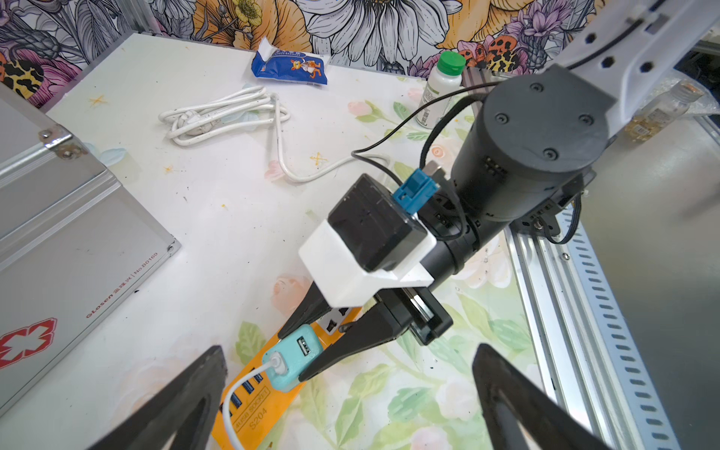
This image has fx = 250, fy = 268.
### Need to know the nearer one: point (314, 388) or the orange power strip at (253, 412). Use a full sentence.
When point (314, 388) and the orange power strip at (253, 412) are compared by distance to the camera, the closer is the orange power strip at (253, 412).

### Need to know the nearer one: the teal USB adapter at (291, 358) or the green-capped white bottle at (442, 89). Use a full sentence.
When the teal USB adapter at (291, 358) and the green-capped white bottle at (442, 89) are compared by distance to the camera, the closer is the teal USB adapter.

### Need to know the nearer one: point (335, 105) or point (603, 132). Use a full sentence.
When point (335, 105) and point (603, 132) are compared by distance to the camera, the closer is point (603, 132).

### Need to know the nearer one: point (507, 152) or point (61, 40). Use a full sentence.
When point (507, 152) and point (61, 40) are compared by distance to the camera, the closer is point (507, 152).

